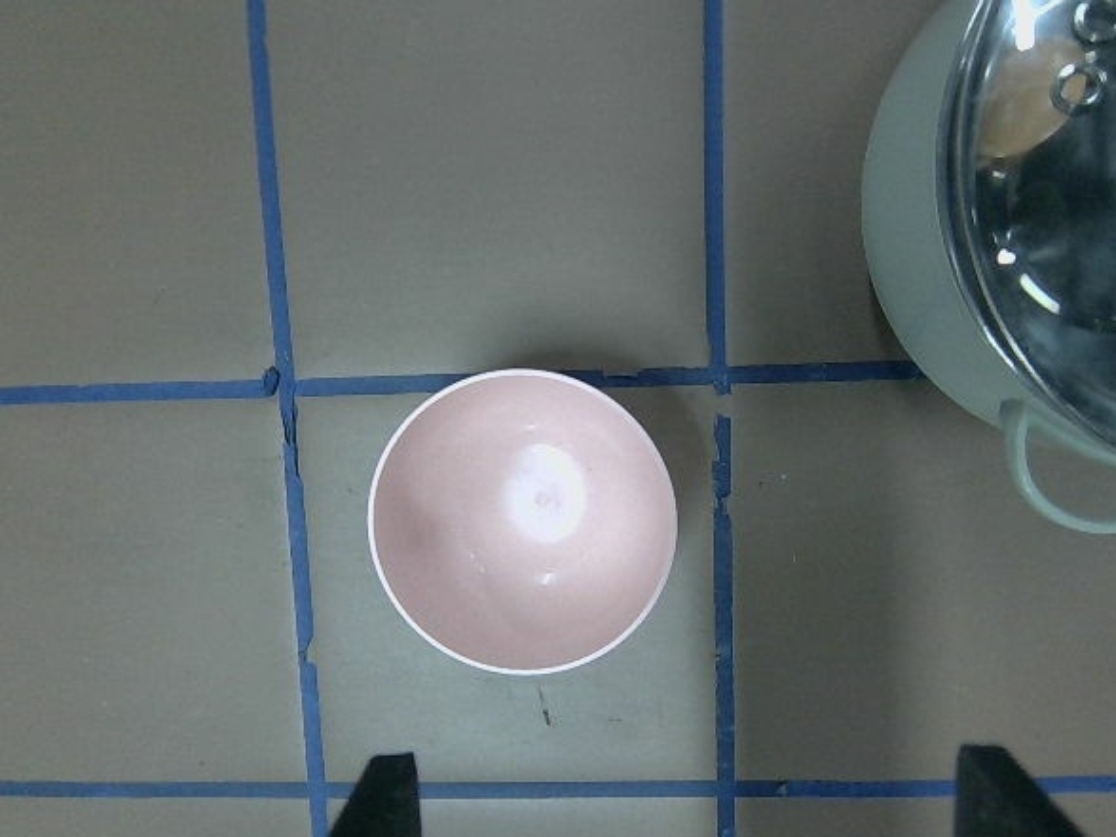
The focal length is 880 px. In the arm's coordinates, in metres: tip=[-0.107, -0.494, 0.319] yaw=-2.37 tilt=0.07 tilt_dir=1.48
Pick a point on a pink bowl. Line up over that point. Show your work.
Pink bowl: pixel (520, 503)
Where the gripper would land: (667, 501)
Gap right in the image ≈ -0.078 m
Gap up in the image ≈ -0.014 m
Image right, in the arm's axes = (cos(yaw), sin(yaw)) = (cos(-2.37), sin(-2.37)) = (-0.717, -0.697)
Image up, in the arm's axes = (-sin(yaw), cos(yaw)) = (0.697, -0.717)
Move = gap right × image right + gap up × image up = -0.078 × (-0.717, -0.697) + (-0.014) × (0.697, -0.717) = (0.046, 0.064) m
Target = tip + move = (-0.107, -0.494) + (0.046, 0.064) = (-0.061, -0.430) m
Length of the move = √(0.046² + 0.064²) = 0.079 m
Lined up before moving (within 0.02 m)? 0.079 ≥ 0.02, so no
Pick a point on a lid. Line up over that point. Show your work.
Lid: pixel (1052, 93)
Where the gripper would land: (667, 501)
Gap right in the image ≈ 0.148 m
Gap up in the image ≈ 0.168 m
Image right, in the arm's axes = (cos(yaw), sin(yaw)) = (cos(-2.37), sin(-2.37)) = (-0.717, -0.697)
Image up, in the arm's axes = (-sin(yaw), cos(yaw)) = (0.697, -0.717)
Move = gap right × image right + gap up × image up = 0.148 × (-0.717, -0.697) + 0.168 × (0.697, -0.717) = (0.011, -0.224) m
Target = tip + move = (-0.107, -0.494) + (0.011, -0.224) = (-0.096, -0.718) m
Length of the move = √(0.011² + (-0.224)²) = 0.224 m
Lined up before moving (within 0.02 m)? 0.224 ≥ 0.02, so no
